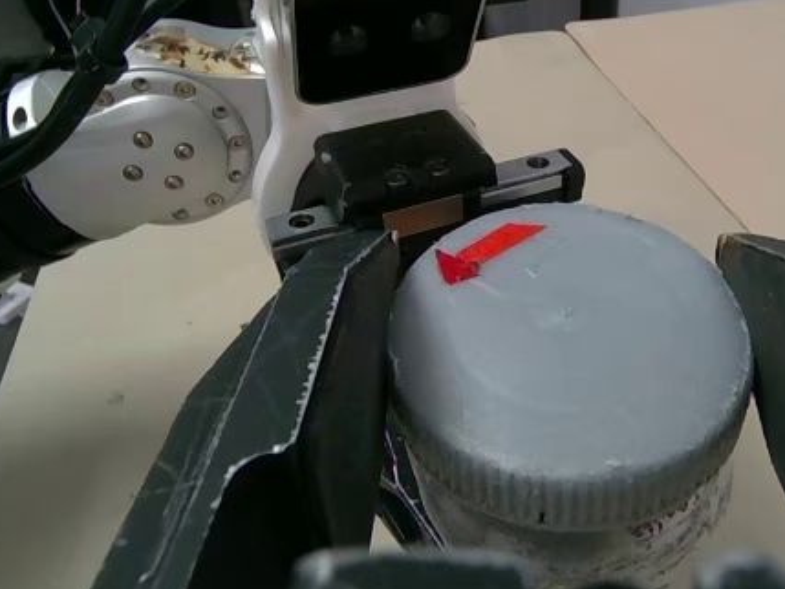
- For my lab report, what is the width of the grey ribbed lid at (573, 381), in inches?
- Roughly 1.7 in
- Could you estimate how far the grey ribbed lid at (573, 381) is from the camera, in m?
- Roughly 0.081 m
